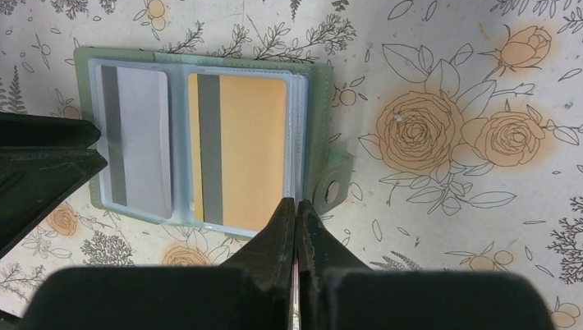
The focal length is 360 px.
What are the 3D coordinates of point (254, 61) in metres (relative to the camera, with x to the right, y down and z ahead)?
(-0.019, -0.053, 0.182)

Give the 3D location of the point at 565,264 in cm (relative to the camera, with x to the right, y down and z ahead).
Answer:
(13.3, 4.9, 16.8)

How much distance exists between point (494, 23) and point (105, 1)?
0.202 meters

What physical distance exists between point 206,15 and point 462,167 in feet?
0.496

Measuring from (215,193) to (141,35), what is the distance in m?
0.098

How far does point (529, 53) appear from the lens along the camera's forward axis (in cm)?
14.9

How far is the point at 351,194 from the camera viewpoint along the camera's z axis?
190 millimetres

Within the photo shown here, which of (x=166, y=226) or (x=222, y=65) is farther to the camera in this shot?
(x=166, y=226)

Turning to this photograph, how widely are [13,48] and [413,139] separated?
0.831ft

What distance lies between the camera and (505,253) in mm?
175

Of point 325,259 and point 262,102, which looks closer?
point 325,259

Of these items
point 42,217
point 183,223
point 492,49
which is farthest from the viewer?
point 183,223

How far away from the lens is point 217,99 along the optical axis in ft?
0.601

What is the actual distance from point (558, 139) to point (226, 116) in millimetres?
157

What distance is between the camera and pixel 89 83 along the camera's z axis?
8.49 inches

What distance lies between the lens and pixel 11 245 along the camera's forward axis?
0.179m

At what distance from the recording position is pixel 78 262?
269mm

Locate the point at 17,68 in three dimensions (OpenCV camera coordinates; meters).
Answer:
(-0.179, -0.063, 0.234)

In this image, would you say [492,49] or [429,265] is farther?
[429,265]

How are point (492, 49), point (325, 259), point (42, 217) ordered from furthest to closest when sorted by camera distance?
1. point (42, 217)
2. point (492, 49)
3. point (325, 259)

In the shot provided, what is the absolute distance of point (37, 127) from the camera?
0.201m

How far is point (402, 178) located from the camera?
180mm

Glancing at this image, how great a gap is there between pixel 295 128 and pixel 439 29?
0.080 m
